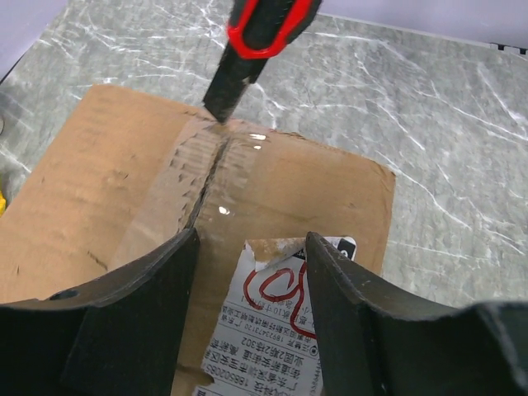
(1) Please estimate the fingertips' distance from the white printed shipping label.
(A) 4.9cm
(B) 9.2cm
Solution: A
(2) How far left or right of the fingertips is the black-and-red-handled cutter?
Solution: Right 0.5cm
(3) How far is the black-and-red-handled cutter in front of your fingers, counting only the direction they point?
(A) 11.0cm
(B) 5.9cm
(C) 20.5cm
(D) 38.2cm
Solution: B
